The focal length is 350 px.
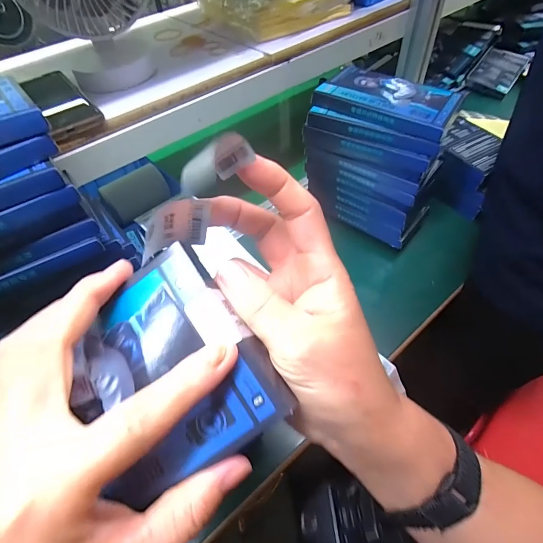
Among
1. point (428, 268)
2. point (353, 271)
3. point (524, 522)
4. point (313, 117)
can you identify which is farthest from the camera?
point (353, 271)

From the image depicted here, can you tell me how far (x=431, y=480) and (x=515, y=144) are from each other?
34.3 cm

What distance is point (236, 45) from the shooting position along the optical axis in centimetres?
49.0

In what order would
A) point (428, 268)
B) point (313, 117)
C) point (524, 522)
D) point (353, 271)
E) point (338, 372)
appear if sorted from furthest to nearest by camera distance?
point (353, 271) → point (428, 268) → point (313, 117) → point (524, 522) → point (338, 372)

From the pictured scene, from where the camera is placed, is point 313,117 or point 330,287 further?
point 313,117

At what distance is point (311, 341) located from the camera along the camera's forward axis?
0.523ft

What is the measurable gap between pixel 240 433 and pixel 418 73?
0.698m

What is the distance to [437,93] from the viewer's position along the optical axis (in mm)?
425

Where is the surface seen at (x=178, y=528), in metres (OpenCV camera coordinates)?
(-0.037, 0.102, 0.140)

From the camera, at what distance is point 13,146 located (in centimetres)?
25.1

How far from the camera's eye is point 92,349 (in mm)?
173

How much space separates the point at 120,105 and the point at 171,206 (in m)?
0.302

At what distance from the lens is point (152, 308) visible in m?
0.169

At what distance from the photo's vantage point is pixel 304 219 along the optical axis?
17.8 cm

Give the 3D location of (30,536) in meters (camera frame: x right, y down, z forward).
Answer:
(-0.076, 0.083, 0.110)

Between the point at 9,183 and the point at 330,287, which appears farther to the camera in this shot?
the point at 9,183

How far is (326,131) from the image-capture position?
449 millimetres

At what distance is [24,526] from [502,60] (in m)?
1.069

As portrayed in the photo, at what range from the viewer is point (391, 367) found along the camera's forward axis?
0.436 m

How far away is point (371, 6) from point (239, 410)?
0.631 meters

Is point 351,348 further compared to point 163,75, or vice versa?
point 163,75

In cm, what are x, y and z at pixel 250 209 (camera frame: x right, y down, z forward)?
(-1.2, -3.5, 19.9)

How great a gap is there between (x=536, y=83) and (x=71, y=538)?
45.7 centimetres
